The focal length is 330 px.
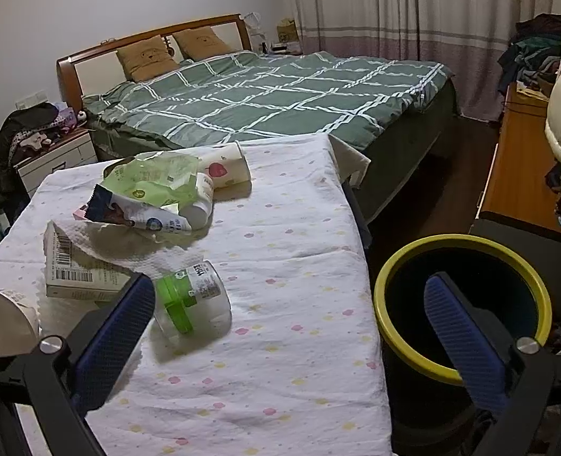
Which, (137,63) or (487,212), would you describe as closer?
(487,212)

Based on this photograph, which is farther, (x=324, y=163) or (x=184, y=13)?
(x=184, y=13)

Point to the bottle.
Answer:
(194, 301)

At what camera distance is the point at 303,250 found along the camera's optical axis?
37.8 cm

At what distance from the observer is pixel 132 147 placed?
1.550 meters

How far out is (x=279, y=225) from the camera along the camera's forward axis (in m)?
0.423

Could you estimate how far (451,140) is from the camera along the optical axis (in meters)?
2.272

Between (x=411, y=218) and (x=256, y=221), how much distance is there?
4.544ft

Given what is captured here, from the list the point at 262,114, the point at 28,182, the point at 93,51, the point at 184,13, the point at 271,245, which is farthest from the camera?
the point at 184,13

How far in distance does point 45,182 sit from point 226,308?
606 millimetres

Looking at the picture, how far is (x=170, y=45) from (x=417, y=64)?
2.051 m

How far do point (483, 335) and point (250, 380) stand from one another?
0.219 metres

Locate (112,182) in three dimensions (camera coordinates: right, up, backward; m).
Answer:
(-0.196, 0.048, -0.342)

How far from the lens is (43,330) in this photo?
0.261 m

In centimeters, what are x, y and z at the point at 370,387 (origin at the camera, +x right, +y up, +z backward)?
(7.1, -13.1, -23.5)

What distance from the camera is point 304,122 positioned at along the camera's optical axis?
1.156 m

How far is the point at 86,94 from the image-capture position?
202.6 centimetres

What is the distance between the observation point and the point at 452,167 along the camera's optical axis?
1.975m
